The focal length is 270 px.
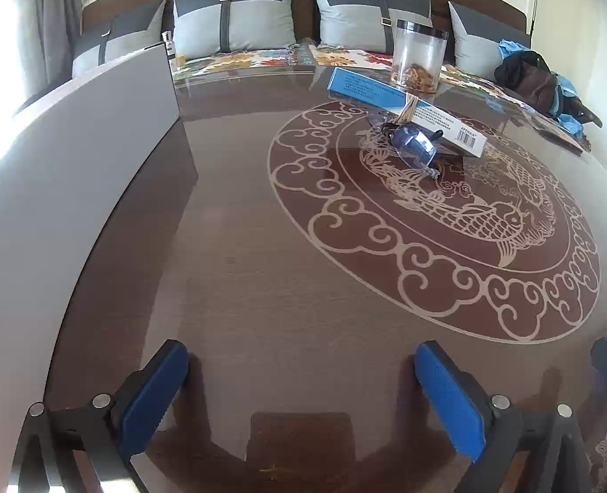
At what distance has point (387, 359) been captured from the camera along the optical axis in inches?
4.33

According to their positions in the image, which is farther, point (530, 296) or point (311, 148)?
point (311, 148)

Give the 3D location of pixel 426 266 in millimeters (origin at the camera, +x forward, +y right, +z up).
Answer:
(143, 70, -10)

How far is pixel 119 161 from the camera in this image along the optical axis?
17.6 centimetres

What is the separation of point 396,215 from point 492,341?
0.10 meters

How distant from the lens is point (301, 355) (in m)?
0.11

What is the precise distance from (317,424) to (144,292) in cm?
11.2

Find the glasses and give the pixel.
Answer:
(414, 147)

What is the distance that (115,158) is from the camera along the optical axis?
17.0 cm

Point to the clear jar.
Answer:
(421,59)

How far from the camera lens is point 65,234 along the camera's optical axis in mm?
120

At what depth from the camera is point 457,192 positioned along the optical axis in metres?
0.19

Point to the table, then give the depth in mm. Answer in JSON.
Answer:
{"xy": [271, 269], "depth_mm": 141}

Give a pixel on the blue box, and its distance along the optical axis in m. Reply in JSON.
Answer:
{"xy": [372, 91], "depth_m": 0.180}

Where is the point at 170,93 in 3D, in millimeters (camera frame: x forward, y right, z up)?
(247, -148, 177)

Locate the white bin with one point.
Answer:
(63, 189)

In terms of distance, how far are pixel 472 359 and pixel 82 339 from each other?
209mm

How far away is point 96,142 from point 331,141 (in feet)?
0.63

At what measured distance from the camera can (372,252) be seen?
14.8 cm

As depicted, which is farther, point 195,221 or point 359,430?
point 195,221

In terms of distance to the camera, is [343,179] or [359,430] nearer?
[359,430]

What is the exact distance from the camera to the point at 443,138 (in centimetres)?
19.2
